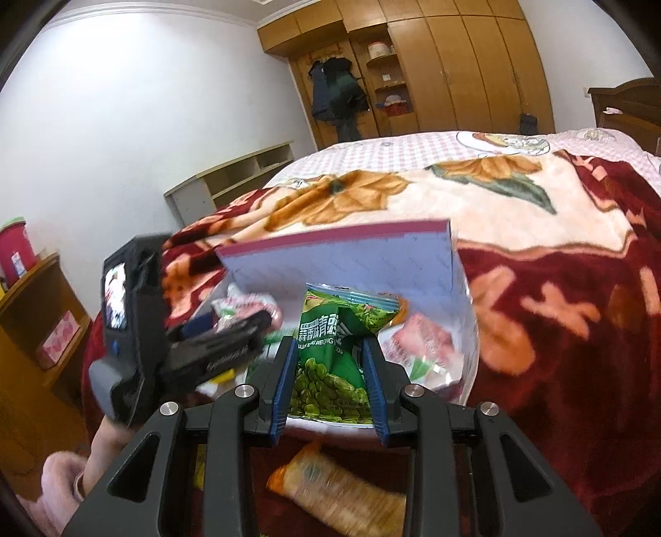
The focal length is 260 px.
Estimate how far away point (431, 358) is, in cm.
15.2
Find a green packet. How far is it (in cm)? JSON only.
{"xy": [338, 316], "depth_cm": 11.2}
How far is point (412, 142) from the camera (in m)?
0.802
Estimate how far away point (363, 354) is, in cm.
10.6
